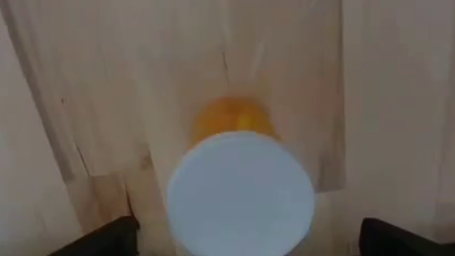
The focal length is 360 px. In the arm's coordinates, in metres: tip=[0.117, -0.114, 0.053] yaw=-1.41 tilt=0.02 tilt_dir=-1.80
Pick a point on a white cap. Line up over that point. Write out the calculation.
White cap: at (240, 198)
Where the gripper would land: (252, 222)
Error right in the image ≈ -0.005 m
Error up in the image ≈ 0.009 m
Image right, in the arm's axes = (cos(yaw), sin(yaw)) = (cos(-1.41), sin(-1.41)) = (0.160, -0.987)
Image up, in the arm's axes = (-sin(yaw), cos(yaw)) = (0.987, 0.160)
Move = error right · image right + error up · image up = -0.005 · (0.160, -0.987) + 0.009 · (0.987, 0.160) = (0.008, 0.006) m
Target = tip + move = (0.117, -0.114) + (0.008, 0.006) = (0.125, -0.108) m
Length of the move = √(0.008² + 0.006²) = 0.010 m
Already lined up (within 0.02 m)? 0.010 < 0.02, so yes
